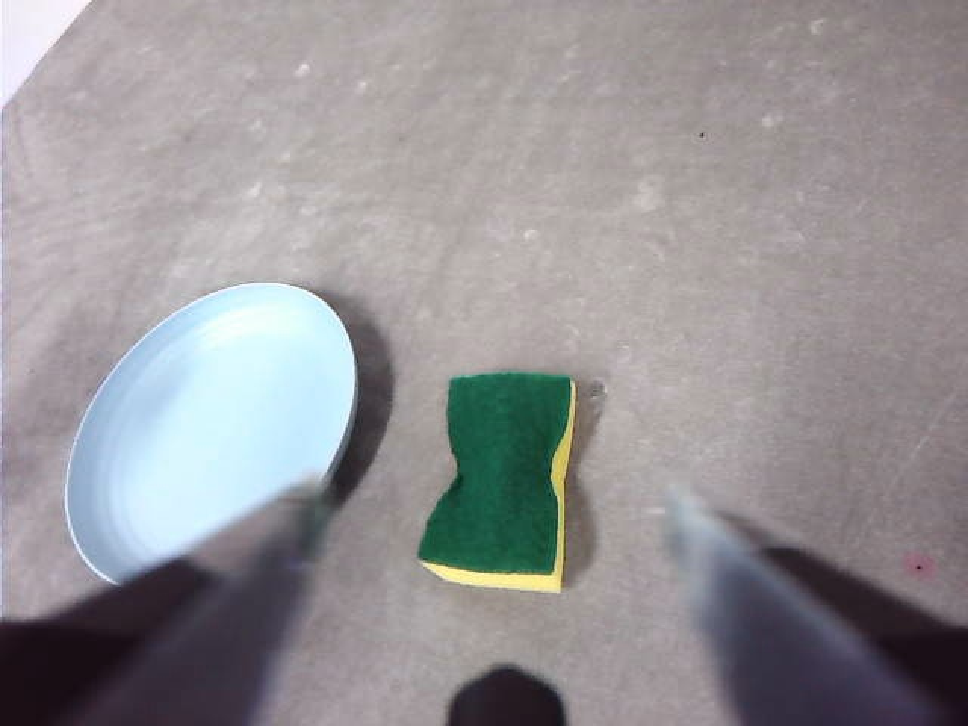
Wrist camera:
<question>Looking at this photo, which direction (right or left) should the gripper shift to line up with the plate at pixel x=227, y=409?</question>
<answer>left</answer>
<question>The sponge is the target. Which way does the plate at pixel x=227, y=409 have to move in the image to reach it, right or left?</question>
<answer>right</answer>
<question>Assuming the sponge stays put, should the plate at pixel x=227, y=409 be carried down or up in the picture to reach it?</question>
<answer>down</answer>
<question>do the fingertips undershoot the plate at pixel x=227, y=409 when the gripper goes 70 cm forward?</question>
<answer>No</answer>
